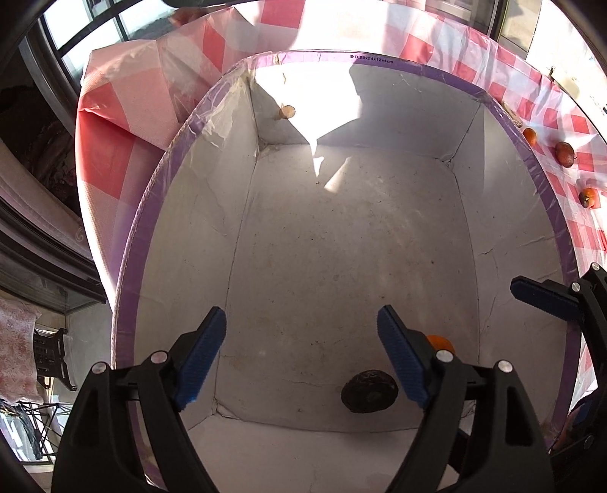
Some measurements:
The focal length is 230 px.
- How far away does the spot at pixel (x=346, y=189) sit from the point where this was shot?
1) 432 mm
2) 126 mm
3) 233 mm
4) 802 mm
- 3)
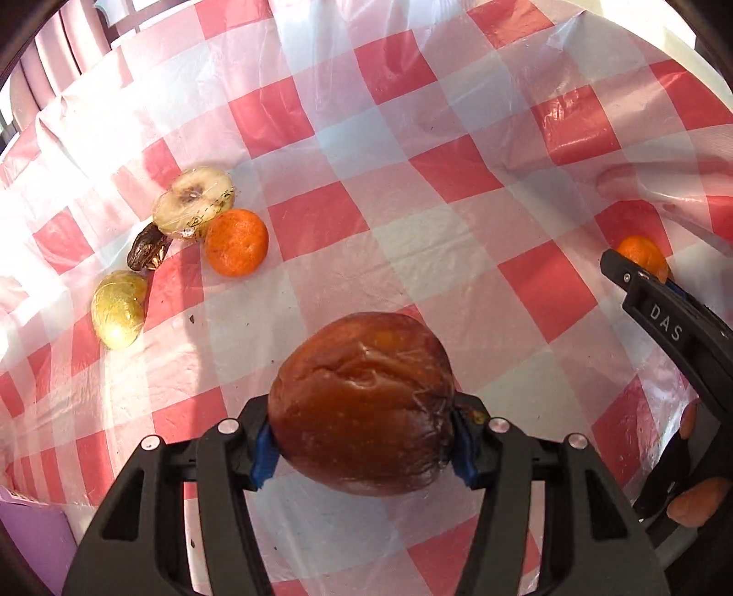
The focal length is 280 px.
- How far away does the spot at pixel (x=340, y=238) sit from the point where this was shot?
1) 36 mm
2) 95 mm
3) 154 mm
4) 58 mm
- 3)
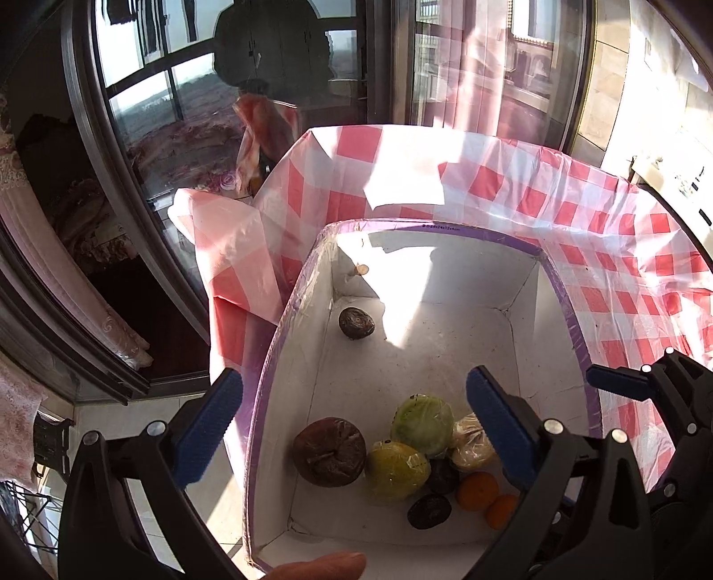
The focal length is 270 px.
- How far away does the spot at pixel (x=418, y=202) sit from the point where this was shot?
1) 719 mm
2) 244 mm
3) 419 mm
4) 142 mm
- 3)
